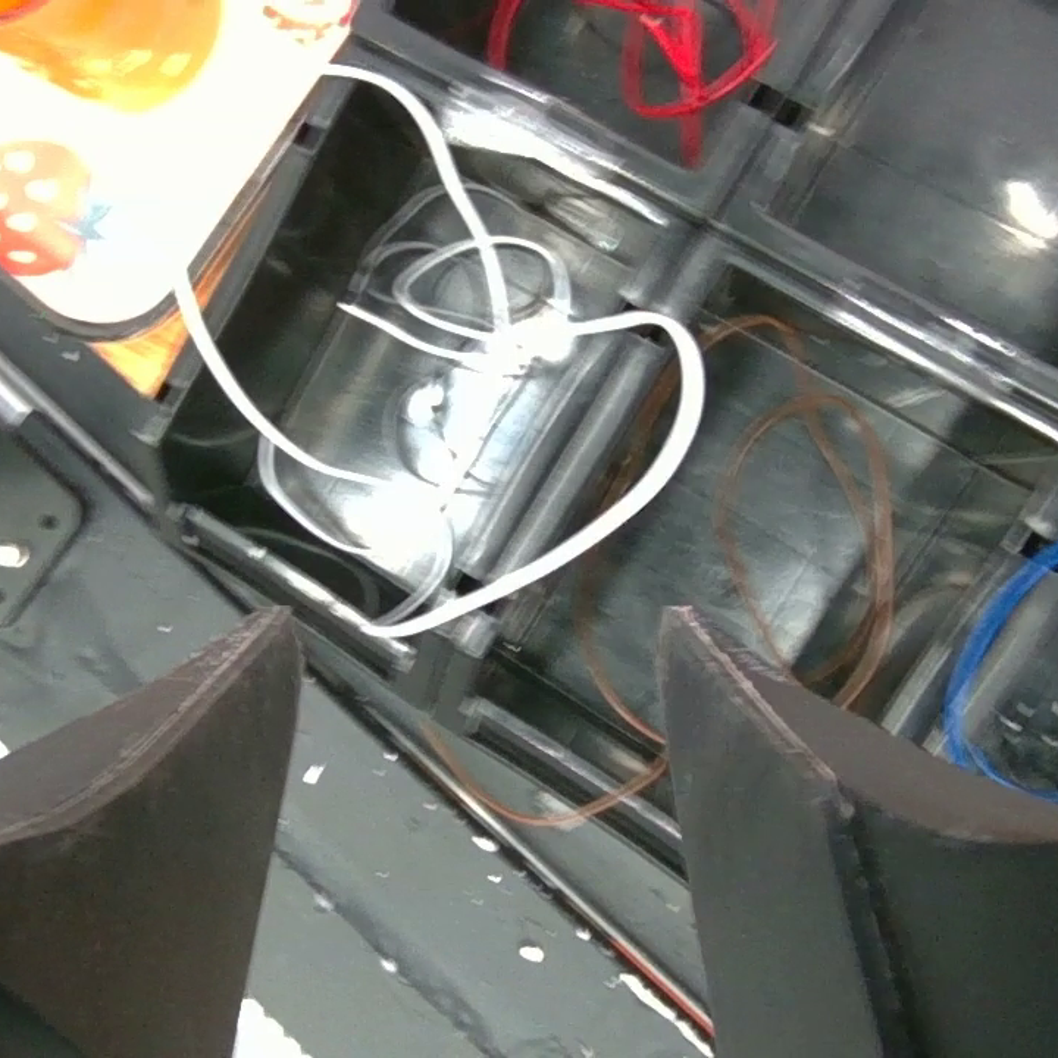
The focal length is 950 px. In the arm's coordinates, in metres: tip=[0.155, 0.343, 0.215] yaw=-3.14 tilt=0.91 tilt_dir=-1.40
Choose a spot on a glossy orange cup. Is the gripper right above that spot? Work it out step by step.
Glossy orange cup: at (119, 49)
Where the gripper would land: (596, 577)
Error right in the picture ~ -0.161 m
Error up in the picture ~ 0.187 m
Picture right, in the arm's axes = (cos(yaw), sin(yaw)) = (cos(-3.14), sin(-3.14)) = (-1.000, -0.002)
Picture up, in the arm's axes = (-sin(yaw), cos(yaw)) = (0.002, -1.000)
Move = error right * picture right + error up * picture up = -0.161 * (-1.000, -0.002) + 0.187 * (0.002, -1.000) = (0.161, -0.187) m
New position = tip + move = (0.155, 0.343) + (0.161, -0.187) = (0.316, 0.156) m
Distance to move = sqrt(0.161**2 + (-0.187)**2) = 0.247 m
Lined up (within 0.02 m)? 0.247 >= 0.02, so no
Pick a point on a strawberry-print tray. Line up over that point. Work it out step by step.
Strawberry-print tray: at (87, 188)
Where the gripper would land: (596, 577)
Error right in the picture ~ -0.205 m
Error up in the picture ~ 0.158 m
Picture right, in the arm's axes = (cos(yaw), sin(yaw)) = (cos(-3.14), sin(-3.14)) = (-1.000, -0.002)
Picture up, in the arm's axes = (-sin(yaw), cos(yaw)) = (0.002, -1.000)
Move = error right * picture right + error up * picture up = -0.205 * (-1.000, -0.002) + 0.158 * (0.002, -1.000) = (0.205, -0.158) m
New position = tip + move = (0.155, 0.343) + (0.205, -0.158) = (0.360, 0.185) m
Distance to move = sqrt(0.205**2 + (-0.158)**2) = 0.259 m
Lined up already (within 0.02 m)? 0.259 >= 0.02, so no
